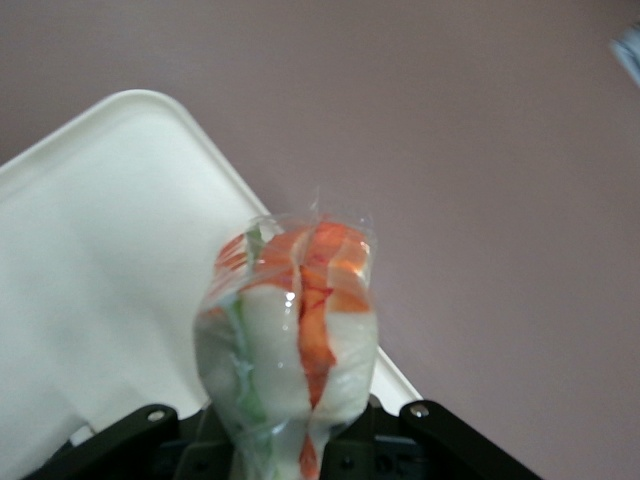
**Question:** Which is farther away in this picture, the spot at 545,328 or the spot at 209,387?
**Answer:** The spot at 545,328 sits farther back.

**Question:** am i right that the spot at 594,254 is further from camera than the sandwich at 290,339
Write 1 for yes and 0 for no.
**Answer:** 1

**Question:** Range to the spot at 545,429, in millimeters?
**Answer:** Its depth is about 300 mm.

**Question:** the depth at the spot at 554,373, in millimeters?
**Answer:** 305 mm from the camera.

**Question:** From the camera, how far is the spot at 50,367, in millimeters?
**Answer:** I'd say 239 mm.

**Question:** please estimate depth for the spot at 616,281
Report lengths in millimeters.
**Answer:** Around 324 mm.

